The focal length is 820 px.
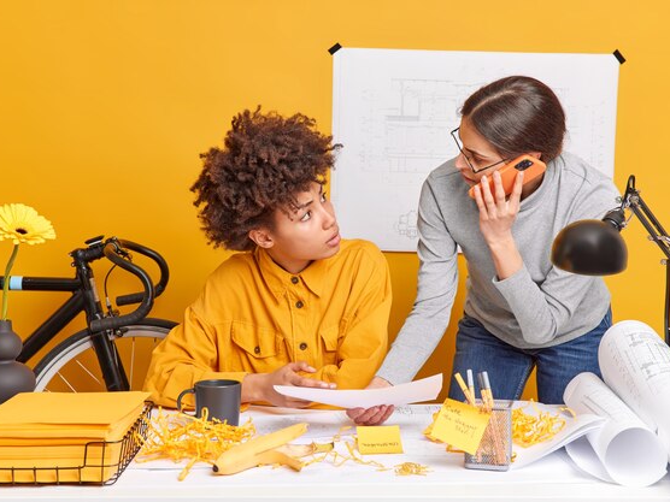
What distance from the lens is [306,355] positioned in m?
1.92

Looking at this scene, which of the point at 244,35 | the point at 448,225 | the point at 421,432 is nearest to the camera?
the point at 421,432

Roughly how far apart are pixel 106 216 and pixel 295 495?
180cm

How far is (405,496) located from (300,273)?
34.4 inches

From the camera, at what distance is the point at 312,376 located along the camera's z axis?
187 centimetres

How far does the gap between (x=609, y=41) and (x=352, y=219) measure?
3.45 ft

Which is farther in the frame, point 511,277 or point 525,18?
point 525,18

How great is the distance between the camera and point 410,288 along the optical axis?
2.78m

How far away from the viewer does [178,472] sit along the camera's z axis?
1.24 metres

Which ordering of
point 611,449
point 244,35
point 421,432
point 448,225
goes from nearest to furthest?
point 611,449 → point 421,432 → point 448,225 → point 244,35

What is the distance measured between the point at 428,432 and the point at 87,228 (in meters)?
1.68

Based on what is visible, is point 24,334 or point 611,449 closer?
point 611,449

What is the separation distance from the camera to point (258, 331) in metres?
1.96

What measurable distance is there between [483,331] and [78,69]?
159 cm

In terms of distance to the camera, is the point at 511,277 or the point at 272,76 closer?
the point at 511,277

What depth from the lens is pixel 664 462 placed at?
47.3 inches

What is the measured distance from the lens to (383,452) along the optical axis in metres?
1.34

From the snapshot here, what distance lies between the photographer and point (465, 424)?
1.25 meters

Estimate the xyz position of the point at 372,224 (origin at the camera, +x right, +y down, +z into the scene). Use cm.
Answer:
(13, -9, 275)

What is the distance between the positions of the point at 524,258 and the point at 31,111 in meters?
1.73

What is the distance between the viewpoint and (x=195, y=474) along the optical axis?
123 centimetres

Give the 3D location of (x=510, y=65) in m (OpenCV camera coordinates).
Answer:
(0.58, -0.62, 2.71)

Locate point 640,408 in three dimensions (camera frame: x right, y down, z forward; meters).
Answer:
(0.49, 0.25, 1.31)
